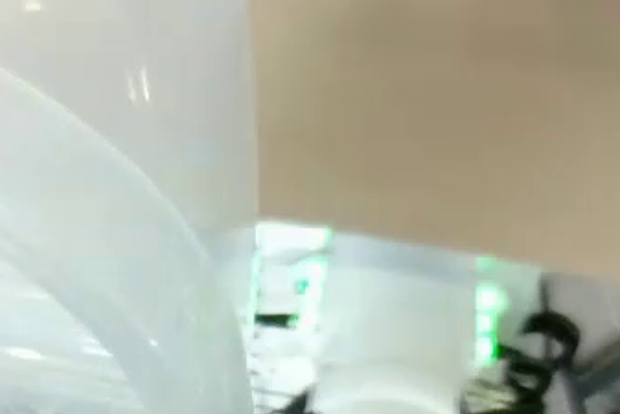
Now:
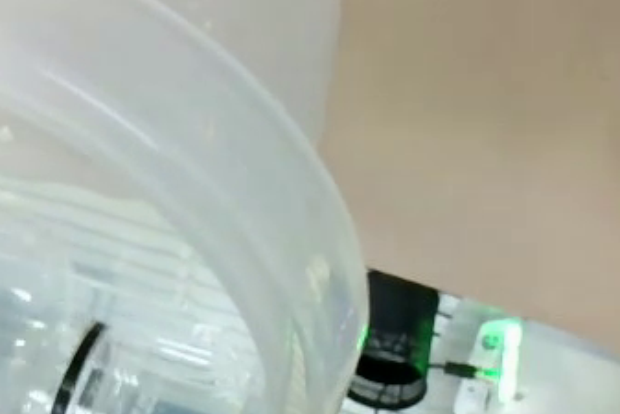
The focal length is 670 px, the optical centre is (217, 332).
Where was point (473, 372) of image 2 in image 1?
[286, 319]
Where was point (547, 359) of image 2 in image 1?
[350, 286]
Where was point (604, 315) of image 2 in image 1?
[310, 191]
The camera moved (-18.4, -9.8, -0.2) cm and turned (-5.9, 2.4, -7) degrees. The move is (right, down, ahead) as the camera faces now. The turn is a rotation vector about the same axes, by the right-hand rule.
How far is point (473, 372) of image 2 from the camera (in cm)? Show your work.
Same point in image 1: (286, 319)
Lens distortion: too large to triangulate
Depth: about 56.8 cm
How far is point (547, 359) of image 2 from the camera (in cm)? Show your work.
Same point in image 1: (350, 286)
Lens distortion: too large to triangulate
Depth: about 50.4 cm
